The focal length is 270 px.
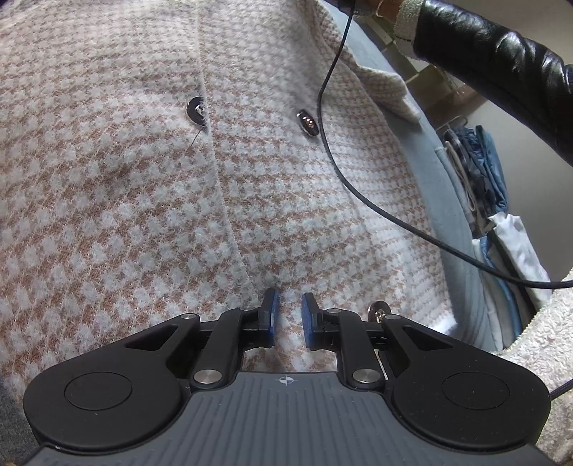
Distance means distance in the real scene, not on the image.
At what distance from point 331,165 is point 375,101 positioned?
0.947 feet

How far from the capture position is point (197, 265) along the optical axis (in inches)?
5.29

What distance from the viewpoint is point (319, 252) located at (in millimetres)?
188

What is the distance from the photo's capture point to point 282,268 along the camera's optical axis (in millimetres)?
165

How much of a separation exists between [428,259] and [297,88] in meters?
0.24

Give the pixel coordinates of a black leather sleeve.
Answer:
[501,65]

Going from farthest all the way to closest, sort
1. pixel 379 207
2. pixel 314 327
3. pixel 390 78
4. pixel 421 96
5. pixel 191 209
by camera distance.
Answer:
pixel 421 96
pixel 390 78
pixel 379 207
pixel 191 209
pixel 314 327

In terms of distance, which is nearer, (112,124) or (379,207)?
(112,124)

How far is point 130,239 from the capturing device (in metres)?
0.12

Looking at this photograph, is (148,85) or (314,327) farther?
(148,85)

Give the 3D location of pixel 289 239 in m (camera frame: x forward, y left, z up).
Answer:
(0.174, -0.001, -0.003)

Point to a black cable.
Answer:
[356,193]

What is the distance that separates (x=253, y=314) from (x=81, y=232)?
0.09 meters

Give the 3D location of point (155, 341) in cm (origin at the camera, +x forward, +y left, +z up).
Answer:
(8.0, 4.6, -3.7)

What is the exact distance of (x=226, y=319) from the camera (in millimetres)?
96

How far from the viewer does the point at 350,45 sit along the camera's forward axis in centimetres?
53.8

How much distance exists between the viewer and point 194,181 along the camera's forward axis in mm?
147

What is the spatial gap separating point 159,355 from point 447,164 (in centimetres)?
73.5

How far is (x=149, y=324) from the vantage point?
0.11 m
